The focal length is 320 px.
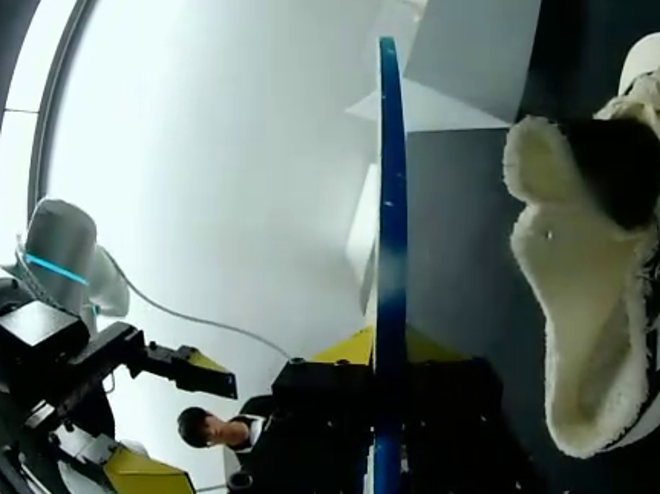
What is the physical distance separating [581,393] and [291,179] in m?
1.447

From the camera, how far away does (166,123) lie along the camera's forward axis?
1.334 m

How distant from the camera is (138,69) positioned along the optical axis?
122.9cm

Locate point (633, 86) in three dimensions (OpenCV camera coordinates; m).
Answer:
(0.133, -0.071, 0.083)

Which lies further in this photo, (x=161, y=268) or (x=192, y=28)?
(x=161, y=268)

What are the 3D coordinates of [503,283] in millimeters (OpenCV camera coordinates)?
(163, 38, 277)

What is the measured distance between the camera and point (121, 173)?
54.39 inches

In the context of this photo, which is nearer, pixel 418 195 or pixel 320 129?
pixel 418 195

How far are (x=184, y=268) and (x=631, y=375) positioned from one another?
1.718 m

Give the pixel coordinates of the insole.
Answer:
(383, 204)

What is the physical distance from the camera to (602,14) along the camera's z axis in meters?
0.156

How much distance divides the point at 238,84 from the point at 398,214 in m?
1.493

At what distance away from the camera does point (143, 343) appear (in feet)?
0.699

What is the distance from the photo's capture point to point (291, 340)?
1.747 metres

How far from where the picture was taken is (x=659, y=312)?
0.238ft

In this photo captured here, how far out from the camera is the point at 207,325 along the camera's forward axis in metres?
1.670

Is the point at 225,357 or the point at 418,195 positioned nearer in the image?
the point at 418,195

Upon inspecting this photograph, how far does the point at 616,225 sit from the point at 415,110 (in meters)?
0.383
